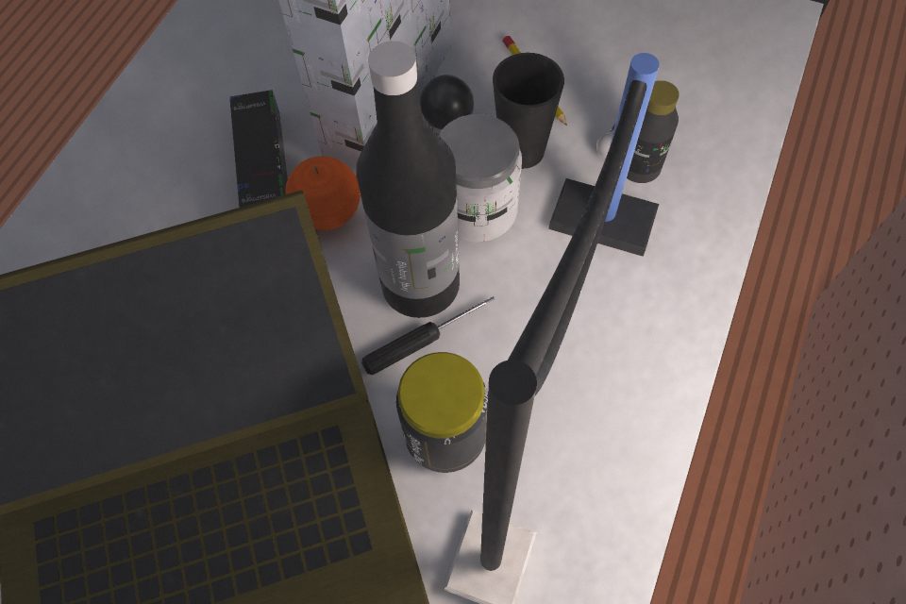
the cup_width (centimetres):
5.6
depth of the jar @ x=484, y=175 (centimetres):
69.6
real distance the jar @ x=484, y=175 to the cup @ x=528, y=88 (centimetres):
14.6
